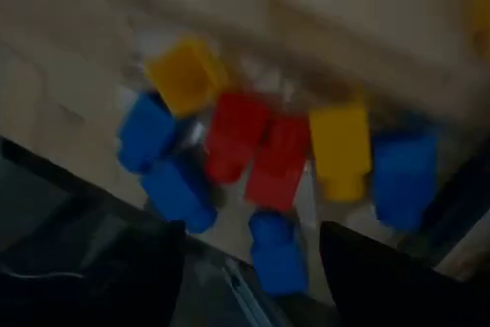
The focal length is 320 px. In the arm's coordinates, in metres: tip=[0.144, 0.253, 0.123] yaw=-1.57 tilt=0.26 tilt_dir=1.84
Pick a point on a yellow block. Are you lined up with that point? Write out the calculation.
Yellow block: at (341, 136)
Where the gripper would land: (283, 141)
Error right in the picture ≈ 0.033 m
Error up in the picture ≈ 0.007 m
Picture right, in the arm's axes = (cos(yaw), sin(yaw)) = (cos(-1.57), sin(-1.57)) = (0.001, -1.000)
Picture up, in the arm's axes = (-sin(yaw), cos(yaw)) = (1.000, 0.001)
Move = error right × picture right + error up × picture up = 0.033 × (0.001, -1.000) + 0.007 × (1.000, 0.001) = (0.007, -0.033) m
New position = tip + move = (0.144, 0.253) + (0.007, -0.033) = (0.151, 0.220) m
Length of the move = √(0.007² + (-0.033)²) = 0.034 m
Lined up (within 0.02 m)? 0.034 ≥ 0.02, so no
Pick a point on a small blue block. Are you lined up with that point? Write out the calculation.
Small blue block: at (279, 263)
Where the gripper would land: (283, 141)
Error right in the picture ≈ 0.005 m
Error up in the picture ≈ -0.085 m
Picture right, in the arm's axes = (cos(yaw), sin(yaw)) = (cos(-1.57), sin(-1.57)) = (0.001, -1.000)
Picture up, in the arm's axes = (-sin(yaw), cos(yaw)) = (1.000, 0.001)
Move = error right × picture right + error up × picture up = 0.005 × (0.001, -1.000) + (-0.085) × (1.000, 0.001) = (-0.085, -0.005) m
New position = tip + move = (0.144, 0.253) + (-0.085, -0.005) = (0.059, 0.248) m
Length of the move = √((-0.085)² + (-0.005)²) = 0.085 m
Lined up (within 0.02 m)? 0.085 ≥ 0.02, so no
